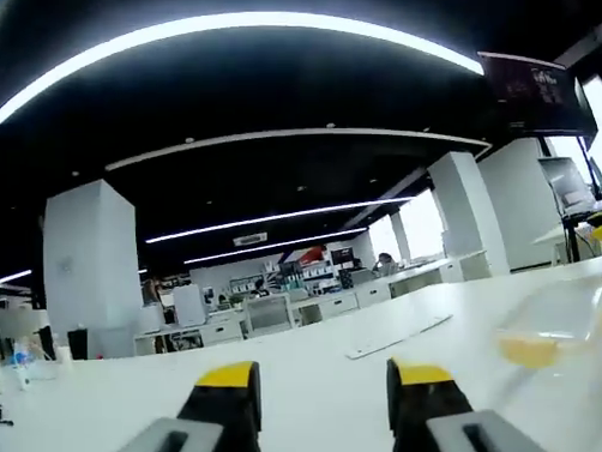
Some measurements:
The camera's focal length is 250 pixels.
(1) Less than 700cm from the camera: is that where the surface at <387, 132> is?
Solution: Yes.
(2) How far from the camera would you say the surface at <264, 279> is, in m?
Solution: 5.324
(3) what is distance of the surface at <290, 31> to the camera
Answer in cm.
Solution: 173.7
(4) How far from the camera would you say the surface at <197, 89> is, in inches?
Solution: 81.9
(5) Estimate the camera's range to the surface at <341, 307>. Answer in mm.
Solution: 2431
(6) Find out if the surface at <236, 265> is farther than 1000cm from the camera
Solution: No.
